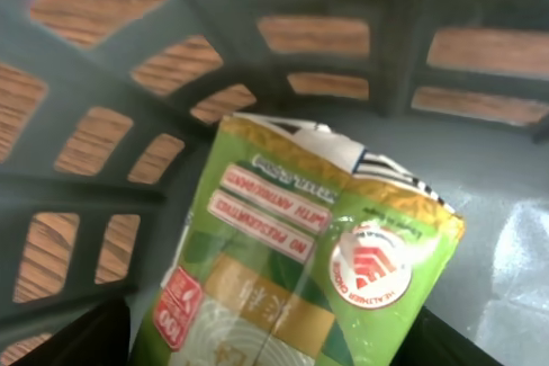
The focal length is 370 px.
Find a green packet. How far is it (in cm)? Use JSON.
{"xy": [307, 264], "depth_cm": 6.4}
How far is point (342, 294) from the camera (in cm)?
6.3
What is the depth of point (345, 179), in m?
0.063
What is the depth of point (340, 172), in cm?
6.4
